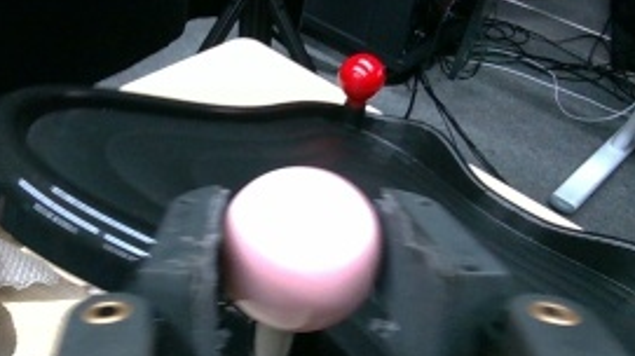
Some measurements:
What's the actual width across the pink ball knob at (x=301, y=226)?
About 2.7 cm

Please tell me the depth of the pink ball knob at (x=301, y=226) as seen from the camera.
About 8.9 cm

